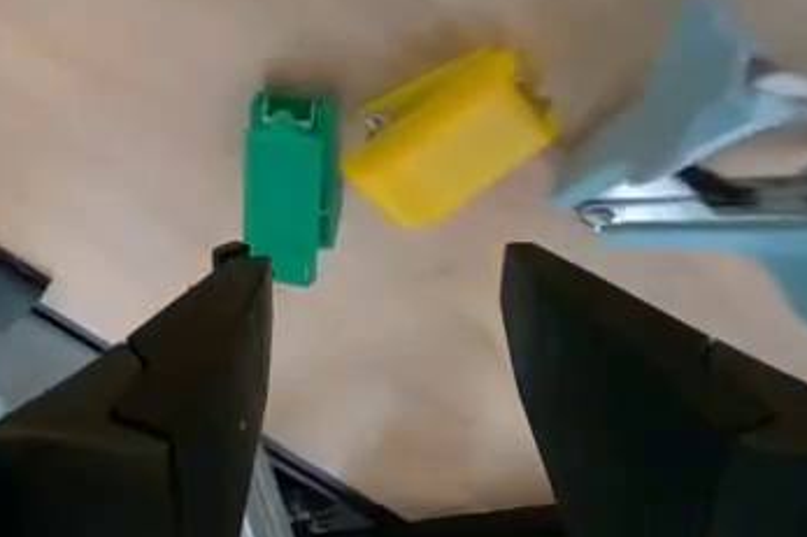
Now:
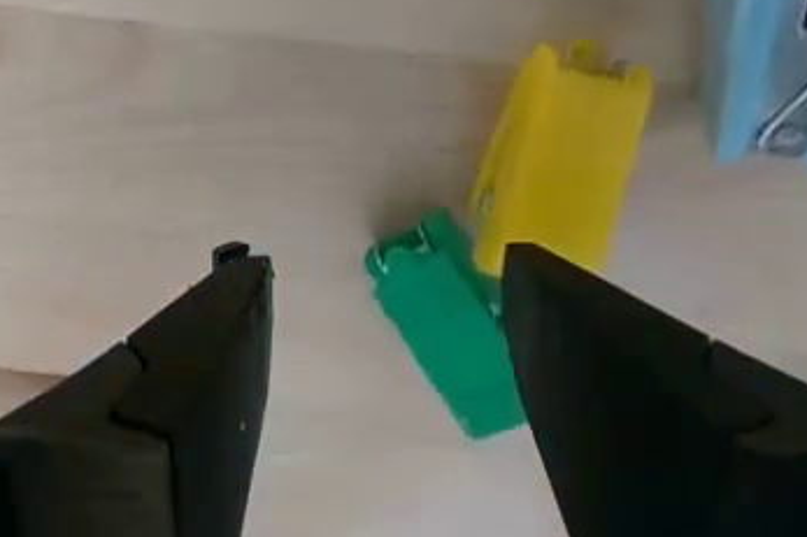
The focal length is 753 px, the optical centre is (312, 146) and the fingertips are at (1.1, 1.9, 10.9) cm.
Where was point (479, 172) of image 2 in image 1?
[383, 96]
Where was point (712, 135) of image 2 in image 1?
[560, 185]
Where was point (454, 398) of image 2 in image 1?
[263, 249]
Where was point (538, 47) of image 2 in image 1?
[503, 49]
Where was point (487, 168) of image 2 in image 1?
[393, 100]
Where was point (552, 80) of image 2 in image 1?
[498, 90]
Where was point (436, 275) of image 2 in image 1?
[304, 147]
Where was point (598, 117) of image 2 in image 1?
[507, 134]
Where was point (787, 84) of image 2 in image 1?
[629, 192]
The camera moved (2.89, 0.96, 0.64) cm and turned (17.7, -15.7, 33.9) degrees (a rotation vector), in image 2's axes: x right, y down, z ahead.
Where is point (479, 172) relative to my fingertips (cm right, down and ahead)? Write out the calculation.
Same point in image 1: (383, 96)
Lens distortion: small
Without the rotation = (383, 96) rotated by (-17.7, 15.7, -33.9) degrees = (621, 226)
Disparity in x = 621 - 479 = 142 px
Pixels from centre = 621 - 312 = 309 px
Depth = (focal length * move right - pixels from centre * move ahead) / disparity = (753 * 2.89 - 309 * 0.64) / 142 = (2176.17 - 197.76) / 142 = 1978.41 / 142 = 13.9 cm
Right of the camera = (x - centre x) * depth / focal length = (479 - 312) * 13.9 / 753 = 3.1 cm
Down from the camera = (y - centre y) * depth / focal length = (172 - 146) * 13.9 / 753 = 0.5 cm
Offset = (right, down, depth) - fingertips = (3.1, 0.5, 13.9) - (1.1, 1.9, 10.9) = (2.0, -1.4, 3.0) cm
Would closing now pinch that exact spot? no
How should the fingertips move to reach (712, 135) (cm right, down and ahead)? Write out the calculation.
Same point in image 1: (560, 185)
Lens distortion: small
Without the rotation = (560, 185) rotated by (-17.7, 15.7, -33.9) degrees = (870, 194)
Disparity in x = 870 - 712 = 158 px
Pixels from centre = 870 - 312 = 558 px
Depth = (focal length * move right - pixels from centre * move ahead) / disparity = (753 * 2.89 - 558 * 0.64) / 158 = (2176.17 - 357.12) / 158 = 1819.05 / 158 = 11.5 cm
Right of the camera = (x - centre x) * depth / focal length = (712 - 312) * 11.5 / 753 = 6.1 cm
Down from the camera = (y - centre y) * depth / focal length = (135 - 146) * 11.5 / 753 = -0.2 cm
Offset = (right, down, depth) - fingertips = (6.1, -0.2, 11.5) - (1.1, 1.9, 10.9) = (5.0, -2.1, 0.6) cm
Would closing now pinch that exact spot? no
